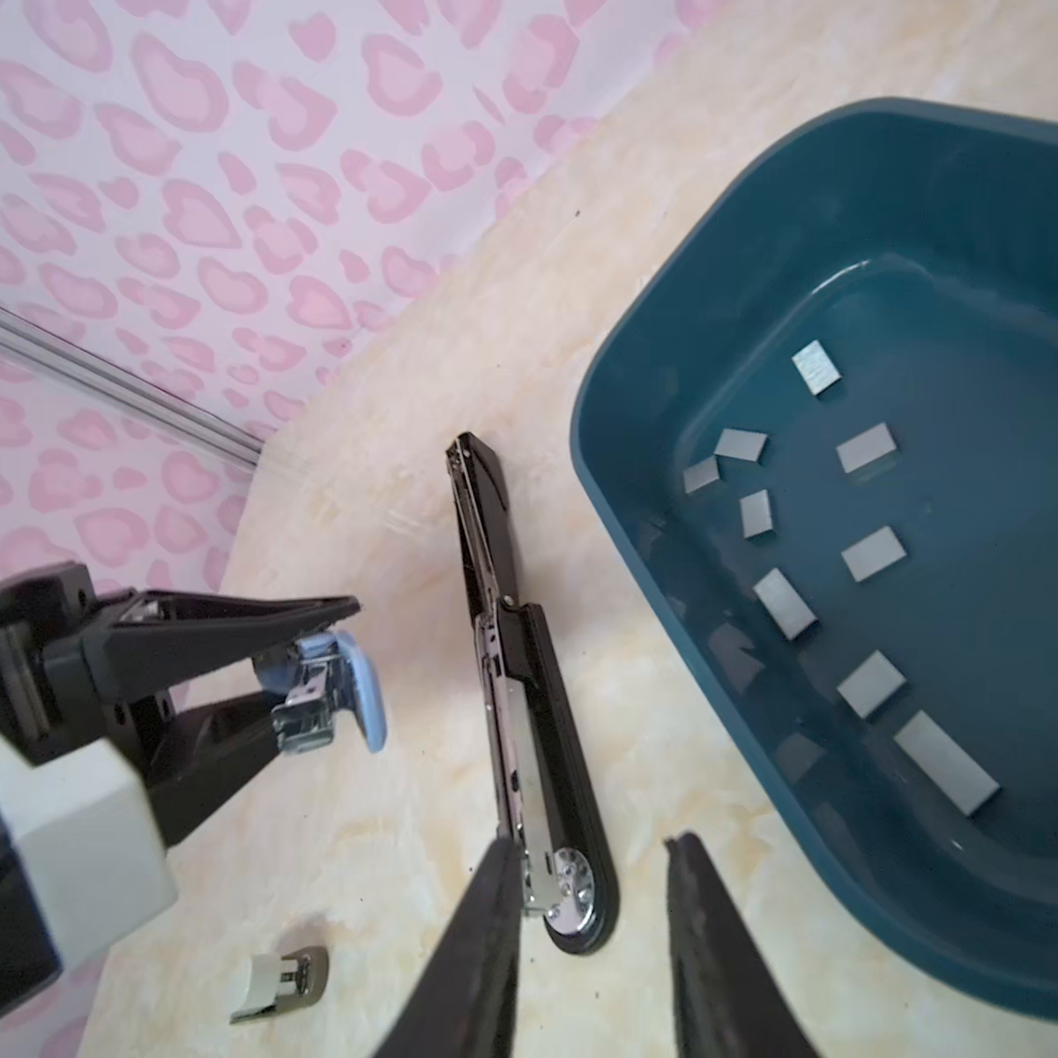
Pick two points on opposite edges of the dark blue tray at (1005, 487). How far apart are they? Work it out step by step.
True size ≈ 20.3 cm
Edges: (1005, 117), (1005, 1005)
Size in the image = 1005 - 117 = 888 px
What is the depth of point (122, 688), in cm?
17.4
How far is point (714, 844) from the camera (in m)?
0.217
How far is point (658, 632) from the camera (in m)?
0.268
